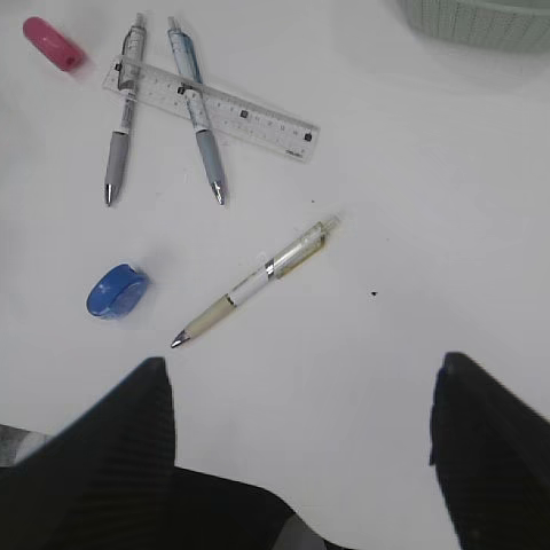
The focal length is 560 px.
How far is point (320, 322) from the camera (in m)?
0.401
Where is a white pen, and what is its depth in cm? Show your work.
Position in the image: (298, 251)
Edge pixels: (172, 346), (339, 220)
Size in the image = sqrt((339 - 172)^2 + (346 - 220)^2) = 209 px
True size: about 15.0 cm
Distance = focal length * true size / size in the image = 560 * 15.0 / 209 = 40.2 cm
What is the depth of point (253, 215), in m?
0.415
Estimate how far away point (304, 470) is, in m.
0.394
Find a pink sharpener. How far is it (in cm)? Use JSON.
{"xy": [67, 56], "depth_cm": 41.9}
